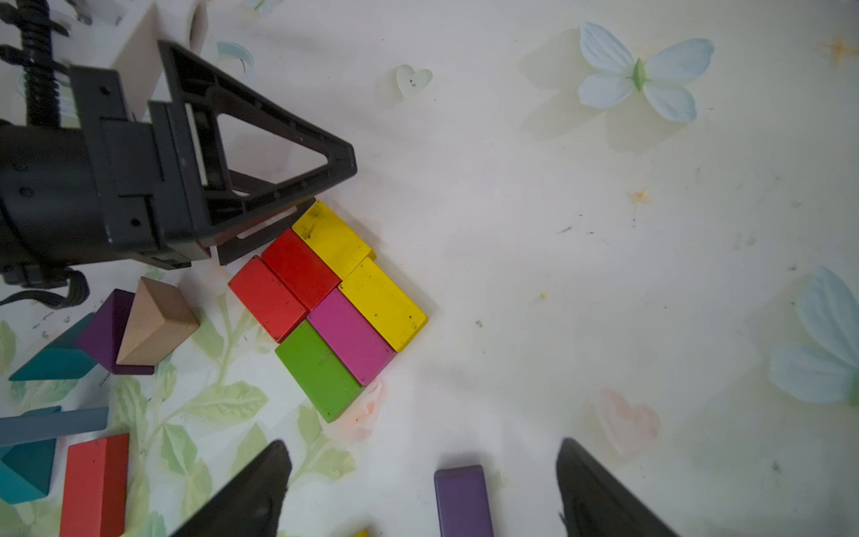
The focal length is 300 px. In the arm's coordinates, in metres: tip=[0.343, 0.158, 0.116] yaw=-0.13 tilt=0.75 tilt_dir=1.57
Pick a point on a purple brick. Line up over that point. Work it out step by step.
Purple brick: pixel (461, 483)
Where the gripper would land: (443, 410)
Gap right in the picture ≈ 0.011 m
Gap up in the picture ≈ -0.035 m
Picture right, in the arm's axes = (cos(yaw), sin(yaw)) = (cos(-0.13), sin(-0.13)) = (0.992, -0.130)
Picture up, in the arm's axes = (-sin(yaw), cos(yaw)) = (0.130, 0.992)
Move = gap right * picture right + gap up * picture up = 0.011 * (0.992, -0.130) + (-0.035) * (0.130, 0.992) = (0.006, -0.036) m
Goal = tip + move = (0.343, 0.158) + (0.006, -0.036) = (0.349, 0.122) m
Distance to move = sqrt(0.006^2 + (-0.036)^2) = 0.036 m
Lined up before moving (within 0.02 m)? 0.036 >= 0.02, so no
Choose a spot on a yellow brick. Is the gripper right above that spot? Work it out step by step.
Yellow brick: pixel (398, 319)
Where the gripper would land: (443, 410)
Gap right in the picture ≈ -0.028 m
Gap up in the picture ≈ 0.055 m
Picture right, in the arm's axes = (cos(yaw), sin(yaw)) = (cos(-0.13), sin(-0.13)) = (0.992, -0.130)
Picture up, in the arm's axes = (-sin(yaw), cos(yaw)) = (0.130, 0.992)
Move = gap right * picture right + gap up * picture up = -0.028 * (0.992, -0.130) + 0.055 * (0.130, 0.992) = (-0.021, 0.058) m
Goal = tip + move = (0.343, 0.158) + (-0.021, 0.058) = (0.322, 0.216) m
Distance to move = sqrt((-0.021)^2 + 0.058^2) = 0.062 m
Lined up (within 0.02 m)? 0.062 >= 0.02, so no
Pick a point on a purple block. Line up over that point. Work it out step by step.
Purple block: pixel (362, 349)
Where the gripper would land: (443, 410)
Gap right in the picture ≈ -0.051 m
Gap up in the picture ≈ 0.037 m
Picture right, in the arm's axes = (cos(yaw), sin(yaw)) = (cos(-0.13), sin(-0.13)) = (0.992, -0.130)
Picture up, in the arm's axes = (-sin(yaw), cos(yaw)) = (0.130, 0.992)
Move = gap right * picture right + gap up * picture up = -0.051 * (0.992, -0.130) + 0.037 * (0.130, 0.992) = (-0.046, 0.043) m
Goal = tip + move = (0.343, 0.158) + (-0.046, 0.043) = (0.297, 0.201) m
Distance to move = sqrt((-0.046)^2 + 0.043^2) = 0.063 m
Lined up before moving (within 0.02 m)? 0.063 >= 0.02, so no
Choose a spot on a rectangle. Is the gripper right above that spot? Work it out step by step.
Rectangle: pixel (323, 377)
Where the gripper would land: (443, 410)
Gap right in the picture ≈ -0.077 m
Gap up in the picture ≈ 0.020 m
Picture right, in the arm's axes = (cos(yaw), sin(yaw)) = (cos(-0.13), sin(-0.13)) = (0.992, -0.130)
Picture up, in the arm's axes = (-sin(yaw), cos(yaw)) = (0.130, 0.992)
Move = gap right * picture right + gap up * picture up = -0.077 * (0.992, -0.130) + 0.020 * (0.130, 0.992) = (-0.074, 0.030) m
Goal = tip + move = (0.343, 0.158) + (-0.074, 0.030) = (0.269, 0.188) m
Distance to move = sqrt((-0.074)^2 + 0.030^2) = 0.080 m
Lined up (within 0.02 m)? 0.080 >= 0.02, so no
